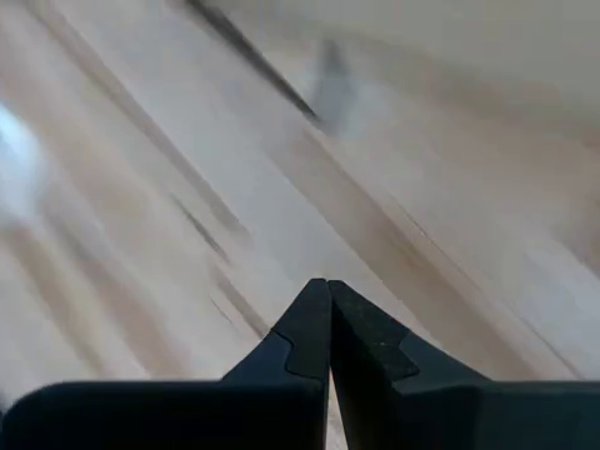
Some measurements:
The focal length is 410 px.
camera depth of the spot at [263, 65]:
10.5 in
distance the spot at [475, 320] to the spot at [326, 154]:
5.2 in
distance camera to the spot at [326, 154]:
10.1 in
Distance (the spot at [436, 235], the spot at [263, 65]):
6.1 in
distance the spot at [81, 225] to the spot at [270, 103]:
7.0 in
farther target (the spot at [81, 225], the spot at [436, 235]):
the spot at [81, 225]
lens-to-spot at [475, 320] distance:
9.3 in
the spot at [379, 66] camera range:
9.7 in
